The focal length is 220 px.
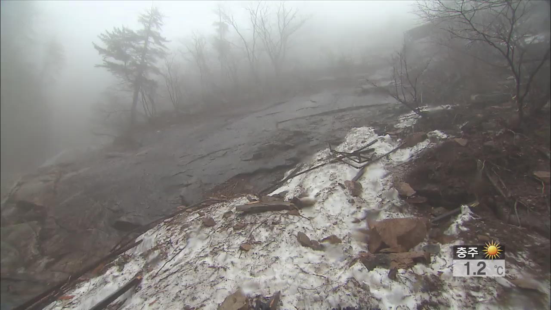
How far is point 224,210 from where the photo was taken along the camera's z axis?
549 centimetres

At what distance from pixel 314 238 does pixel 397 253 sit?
4.43 feet

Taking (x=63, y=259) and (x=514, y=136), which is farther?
(x=63, y=259)

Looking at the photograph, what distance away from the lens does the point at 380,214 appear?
4.29 metres

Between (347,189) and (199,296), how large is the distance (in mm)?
3551

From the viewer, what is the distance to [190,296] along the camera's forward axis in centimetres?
347

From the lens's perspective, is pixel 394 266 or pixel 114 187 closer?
pixel 394 266

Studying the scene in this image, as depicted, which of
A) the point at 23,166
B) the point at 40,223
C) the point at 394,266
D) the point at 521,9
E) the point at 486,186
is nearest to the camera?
the point at 394,266

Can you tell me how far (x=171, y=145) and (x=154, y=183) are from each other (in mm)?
3642

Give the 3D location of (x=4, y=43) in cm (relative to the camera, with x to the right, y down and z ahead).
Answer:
(-2388, -979, 1934)

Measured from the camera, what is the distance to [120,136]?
45.5 feet

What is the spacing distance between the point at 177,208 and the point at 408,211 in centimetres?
589

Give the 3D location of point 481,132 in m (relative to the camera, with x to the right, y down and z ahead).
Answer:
(4.95, -0.54, 5.27)

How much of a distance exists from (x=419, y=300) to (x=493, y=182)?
254cm

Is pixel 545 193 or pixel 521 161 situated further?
pixel 521 161

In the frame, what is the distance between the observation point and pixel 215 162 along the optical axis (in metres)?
8.59

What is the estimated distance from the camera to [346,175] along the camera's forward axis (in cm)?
557

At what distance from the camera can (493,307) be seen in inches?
100

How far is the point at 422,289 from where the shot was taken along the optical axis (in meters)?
2.94

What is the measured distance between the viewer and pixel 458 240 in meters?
3.31

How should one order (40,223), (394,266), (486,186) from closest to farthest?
(394,266), (486,186), (40,223)

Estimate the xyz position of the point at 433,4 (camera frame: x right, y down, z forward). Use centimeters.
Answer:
(546, -522, 761)

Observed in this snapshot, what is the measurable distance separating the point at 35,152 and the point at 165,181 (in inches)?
700
